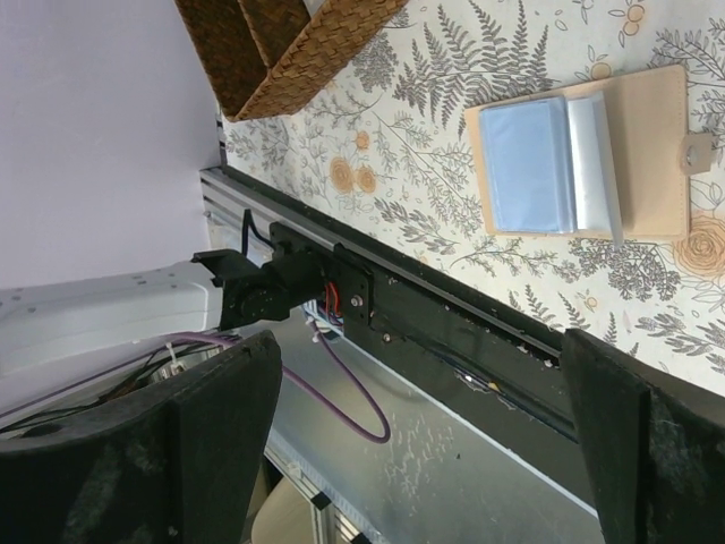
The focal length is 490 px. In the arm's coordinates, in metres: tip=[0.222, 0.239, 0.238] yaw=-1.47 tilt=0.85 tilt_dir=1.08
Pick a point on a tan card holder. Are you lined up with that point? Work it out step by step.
Tan card holder: at (660, 153)
Going straight down, the gripper lands at: (678, 192)
Gap right in the image ≈ -0.014 m
Gap up in the image ≈ 0.022 m
Image right, in the arm's axes = (cos(yaw), sin(yaw)) = (cos(-1.47), sin(-1.47)) = (0.101, -0.995)
Image up, in the arm's axes = (-sin(yaw), cos(yaw)) = (0.995, 0.101)
Move = gap right * image right + gap up * image up = -0.014 * (0.101, -0.995) + 0.022 * (0.995, 0.101) = (0.020, 0.016) m
New position = tip + move = (0.222, 0.239) + (0.020, 0.016) = (0.242, 0.255) m
Distance to move = sqrt(0.020^2 + 0.016^2) = 0.026 m
Lined up (within 0.02 m)? 0.026 >= 0.02, so no
